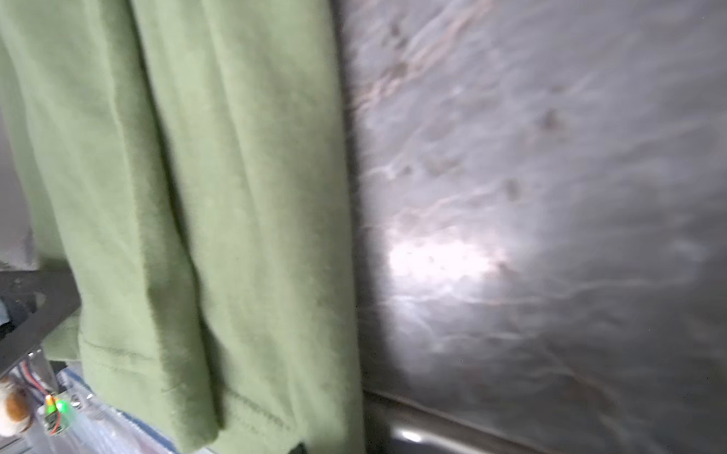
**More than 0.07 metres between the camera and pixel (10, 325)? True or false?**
True

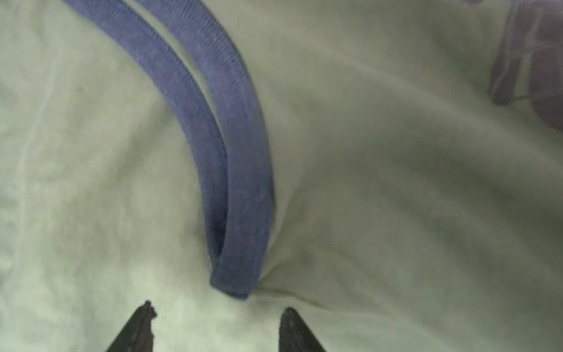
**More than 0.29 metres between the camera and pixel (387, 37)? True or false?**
False

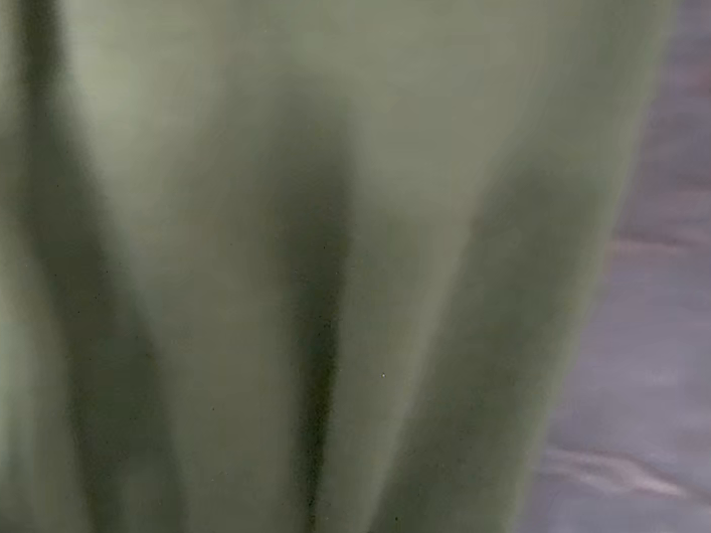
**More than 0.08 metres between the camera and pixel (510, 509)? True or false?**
True

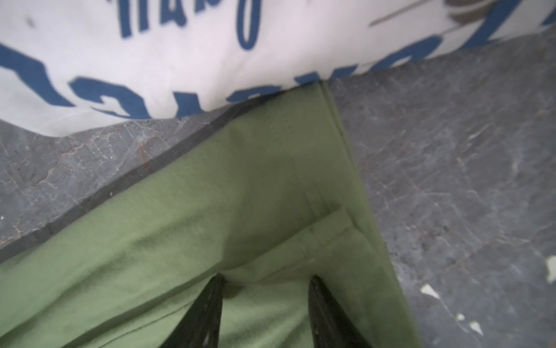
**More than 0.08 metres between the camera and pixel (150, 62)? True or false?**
False

